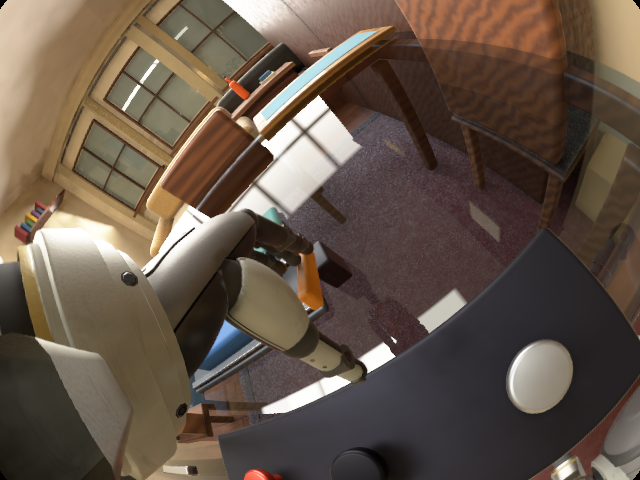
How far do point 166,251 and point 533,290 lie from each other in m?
0.217

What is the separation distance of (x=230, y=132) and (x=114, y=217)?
13.325 ft

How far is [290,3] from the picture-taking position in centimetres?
95.9

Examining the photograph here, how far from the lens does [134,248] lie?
10.639 ft

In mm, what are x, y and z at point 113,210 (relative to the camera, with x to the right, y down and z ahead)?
(-3610, -516, 3034)

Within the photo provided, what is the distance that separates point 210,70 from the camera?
2325mm

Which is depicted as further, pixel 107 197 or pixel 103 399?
pixel 107 197

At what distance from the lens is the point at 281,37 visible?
1.696 m

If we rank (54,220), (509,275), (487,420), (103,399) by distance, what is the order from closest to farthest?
(103,399) → (487,420) → (509,275) → (54,220)

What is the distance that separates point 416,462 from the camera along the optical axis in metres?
0.112

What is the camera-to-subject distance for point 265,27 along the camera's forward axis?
5.572ft

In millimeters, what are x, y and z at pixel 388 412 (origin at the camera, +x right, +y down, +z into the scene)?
(54, 137, 149)

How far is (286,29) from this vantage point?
142.6cm

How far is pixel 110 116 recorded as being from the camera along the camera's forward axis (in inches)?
81.41

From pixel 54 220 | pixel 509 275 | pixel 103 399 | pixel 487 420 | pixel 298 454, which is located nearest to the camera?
pixel 103 399

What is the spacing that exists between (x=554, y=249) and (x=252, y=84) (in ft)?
8.541

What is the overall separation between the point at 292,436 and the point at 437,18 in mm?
753

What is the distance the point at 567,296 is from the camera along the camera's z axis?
0.101 m

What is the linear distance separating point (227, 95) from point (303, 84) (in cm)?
190.7

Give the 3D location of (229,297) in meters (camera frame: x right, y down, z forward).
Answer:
(-0.029, 0.018, 0.071)

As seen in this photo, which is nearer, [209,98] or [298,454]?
[298,454]

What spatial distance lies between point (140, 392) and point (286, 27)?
224.1cm

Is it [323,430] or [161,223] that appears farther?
[161,223]
